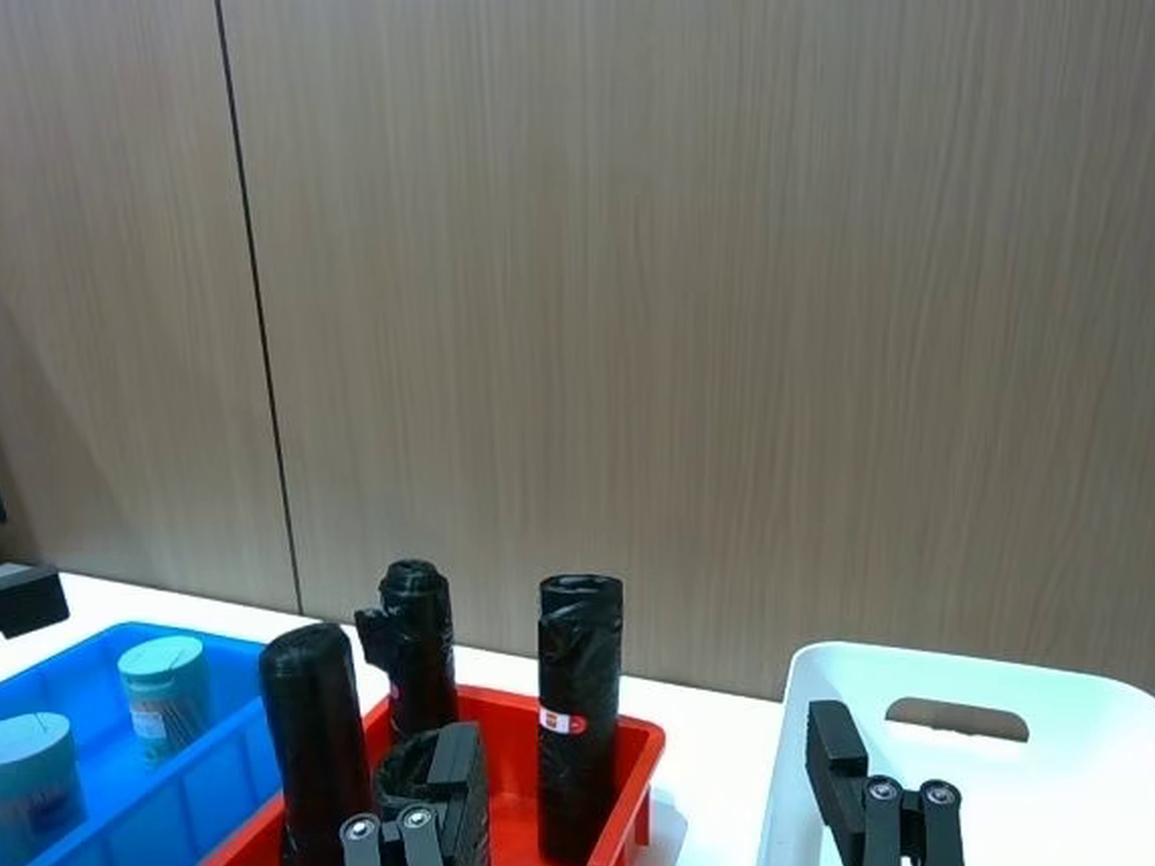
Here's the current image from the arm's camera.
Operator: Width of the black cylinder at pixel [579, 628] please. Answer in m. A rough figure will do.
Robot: 0.04
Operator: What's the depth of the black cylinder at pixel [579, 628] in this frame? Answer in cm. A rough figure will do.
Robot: 41
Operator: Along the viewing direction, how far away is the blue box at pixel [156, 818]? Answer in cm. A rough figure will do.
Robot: 42
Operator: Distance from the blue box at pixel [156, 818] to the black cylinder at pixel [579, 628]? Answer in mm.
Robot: 246
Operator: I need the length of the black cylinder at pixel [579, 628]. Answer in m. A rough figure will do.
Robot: 0.16
